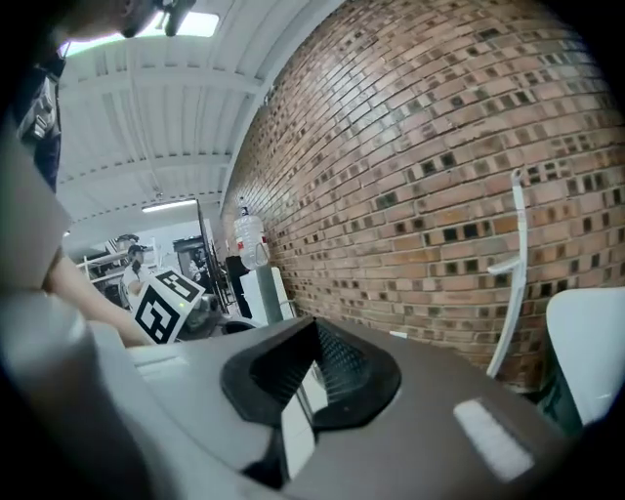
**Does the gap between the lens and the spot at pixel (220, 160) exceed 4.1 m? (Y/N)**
N

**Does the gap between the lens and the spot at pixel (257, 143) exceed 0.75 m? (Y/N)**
Y

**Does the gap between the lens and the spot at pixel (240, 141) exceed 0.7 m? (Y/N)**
Y

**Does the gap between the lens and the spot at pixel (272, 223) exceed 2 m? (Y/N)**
N

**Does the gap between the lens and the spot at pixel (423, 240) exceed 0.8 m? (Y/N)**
N

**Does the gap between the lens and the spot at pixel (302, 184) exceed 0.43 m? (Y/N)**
Y

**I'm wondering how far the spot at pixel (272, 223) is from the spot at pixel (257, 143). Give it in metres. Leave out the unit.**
0.85

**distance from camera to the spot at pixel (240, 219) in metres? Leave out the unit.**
1.12

